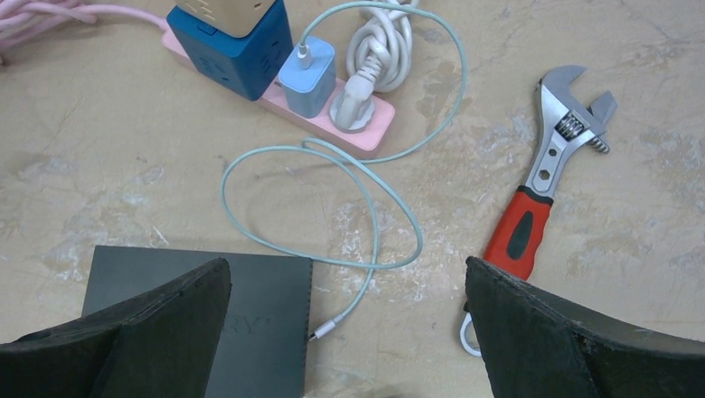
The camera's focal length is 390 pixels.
The camera is separated from pixel [206, 307] by 0.12 meters.
Pixel [89, 214] sits 0.31 meters from the camera.
Looking through the camera, pixel [212, 188] is about 0.32 meters away.
The distance between the camera and pixel [183, 290] comes out to 0.11 meters.
From where the picture was taken, pixel [148, 280] is about 0.28 meters away.
From the viewpoint of this photo, pixel [416, 208] is 0.32 meters away.
